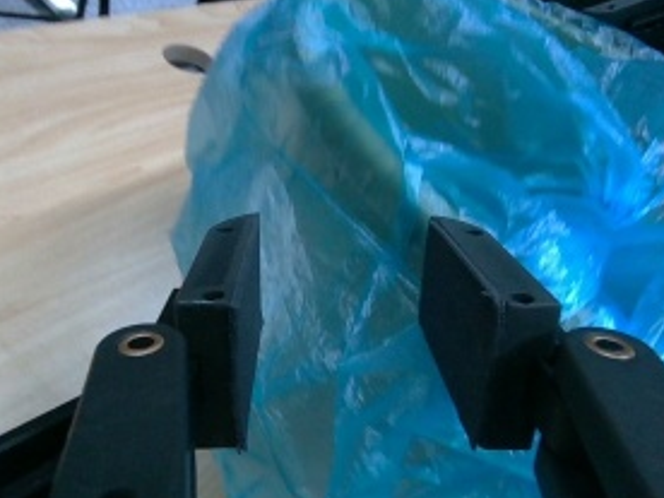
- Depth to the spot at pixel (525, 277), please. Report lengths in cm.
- 8.1 centimetres
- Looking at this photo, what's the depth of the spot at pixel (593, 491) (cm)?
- 6.6 centimetres
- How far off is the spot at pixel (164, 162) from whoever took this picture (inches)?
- 15.1 inches
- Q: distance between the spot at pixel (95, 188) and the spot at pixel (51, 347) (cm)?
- 12.2 centimetres
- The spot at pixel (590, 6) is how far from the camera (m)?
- 0.289 metres
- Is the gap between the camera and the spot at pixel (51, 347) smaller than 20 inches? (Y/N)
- Y
